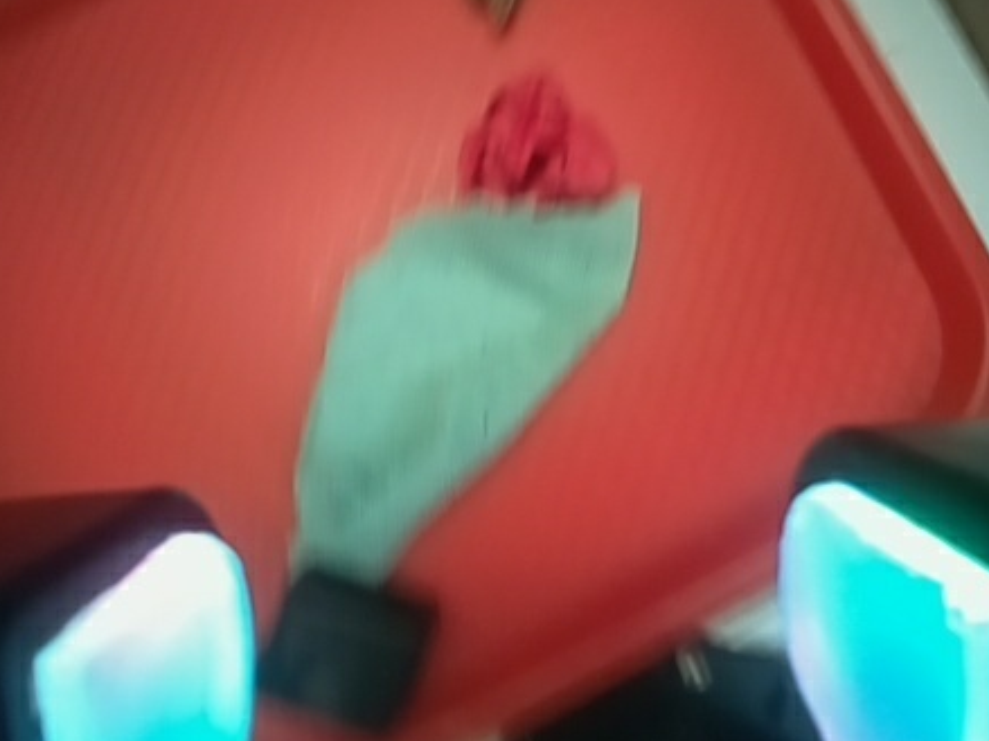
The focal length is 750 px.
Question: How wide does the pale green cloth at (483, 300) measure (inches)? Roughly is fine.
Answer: 3 inches

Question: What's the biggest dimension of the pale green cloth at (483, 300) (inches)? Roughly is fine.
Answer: 5 inches

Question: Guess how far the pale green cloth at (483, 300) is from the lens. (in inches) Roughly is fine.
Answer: 10 inches

